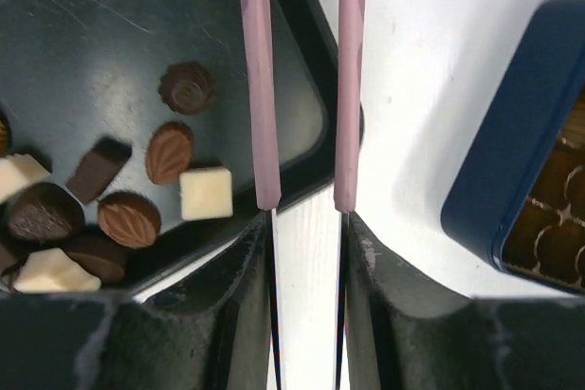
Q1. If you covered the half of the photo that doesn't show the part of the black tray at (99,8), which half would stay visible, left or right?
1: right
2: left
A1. 2

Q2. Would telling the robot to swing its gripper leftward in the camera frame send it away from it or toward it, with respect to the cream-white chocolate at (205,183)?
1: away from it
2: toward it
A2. 2

